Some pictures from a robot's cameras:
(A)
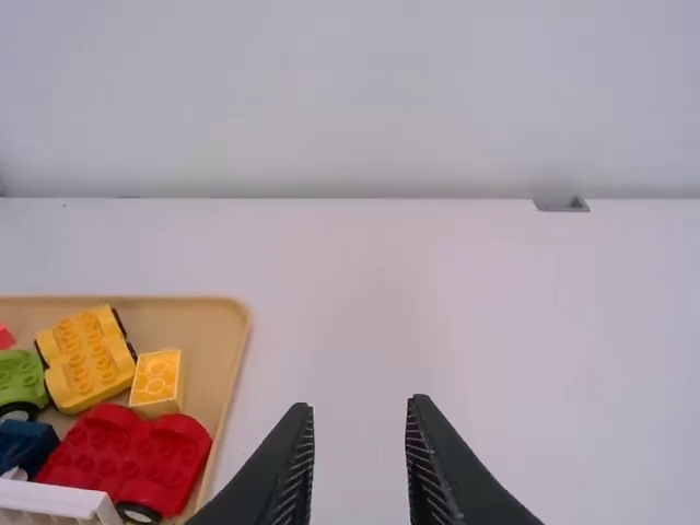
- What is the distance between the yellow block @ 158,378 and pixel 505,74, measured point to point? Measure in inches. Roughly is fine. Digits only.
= 19
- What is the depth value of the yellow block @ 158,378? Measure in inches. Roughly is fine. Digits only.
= 12
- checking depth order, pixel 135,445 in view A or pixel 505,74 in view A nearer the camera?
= pixel 135,445 in view A
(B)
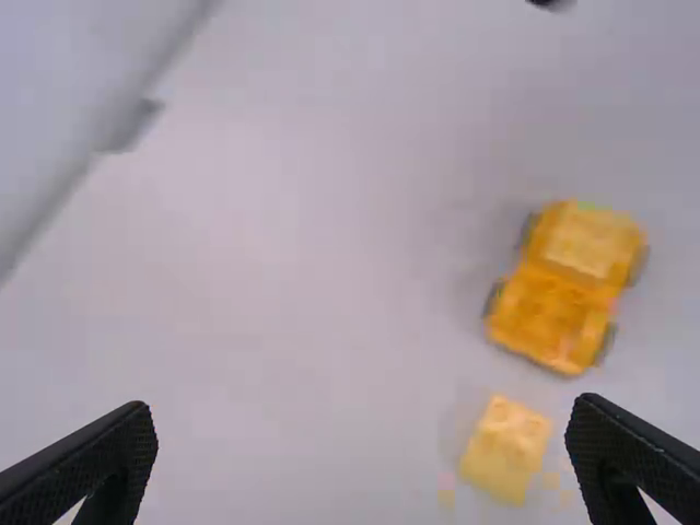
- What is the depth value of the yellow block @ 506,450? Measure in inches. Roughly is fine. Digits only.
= 8
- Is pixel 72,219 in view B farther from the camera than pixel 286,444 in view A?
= yep
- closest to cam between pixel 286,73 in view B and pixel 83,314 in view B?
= pixel 83,314 in view B
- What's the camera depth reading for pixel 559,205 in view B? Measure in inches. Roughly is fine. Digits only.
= 10
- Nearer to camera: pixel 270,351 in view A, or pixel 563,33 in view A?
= pixel 270,351 in view A
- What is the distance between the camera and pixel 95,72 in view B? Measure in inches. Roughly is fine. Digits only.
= 16
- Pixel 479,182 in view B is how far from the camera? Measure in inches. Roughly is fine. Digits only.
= 12
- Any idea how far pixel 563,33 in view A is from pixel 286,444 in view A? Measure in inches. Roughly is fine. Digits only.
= 21
